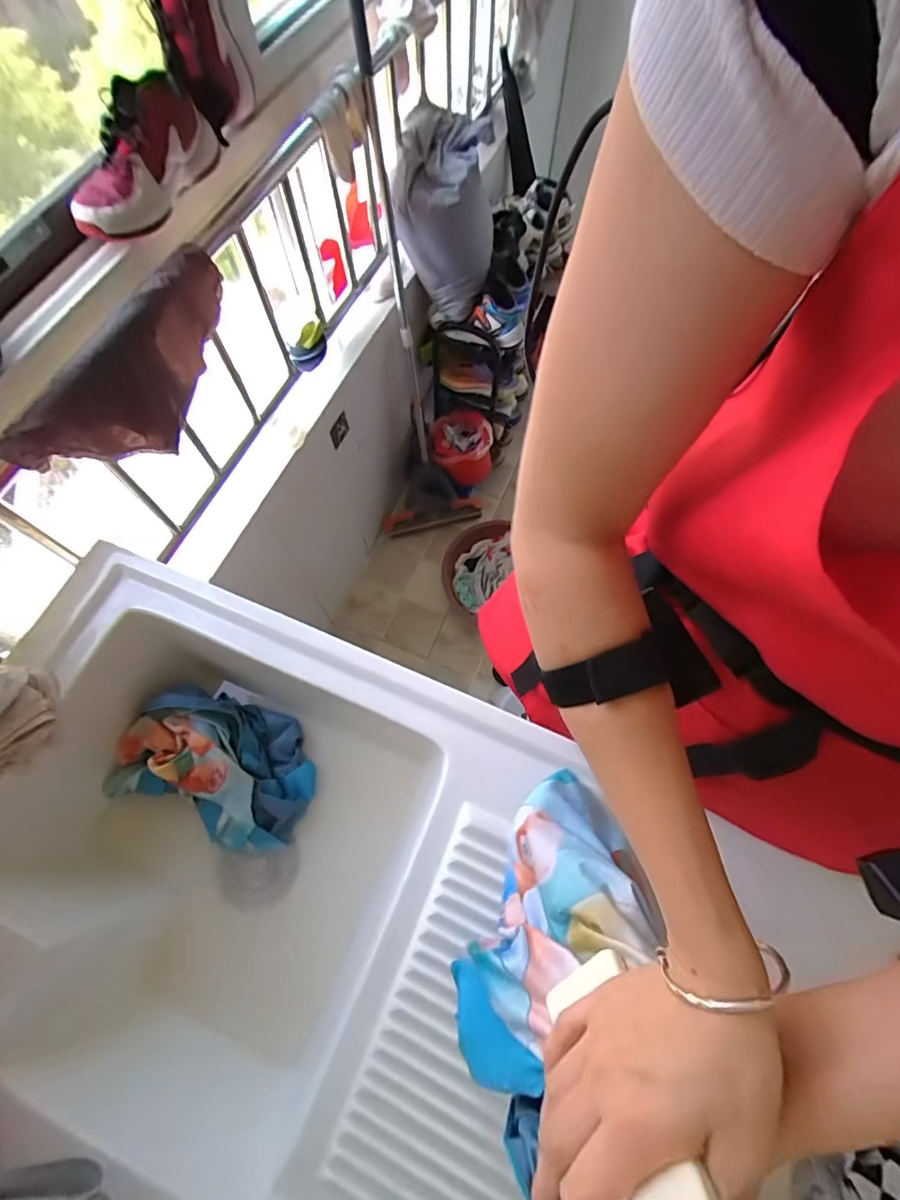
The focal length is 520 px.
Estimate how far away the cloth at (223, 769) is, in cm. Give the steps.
Opposite edges: (130, 723), (308, 808)
Real size ≈ 25.9 cm
Size in the image = √((308 − 130)² + (808 − 723)²) = 197 px
Depth = focal length × real size / size in the image = 520 × 25.9 / 197 = 68.4 cm
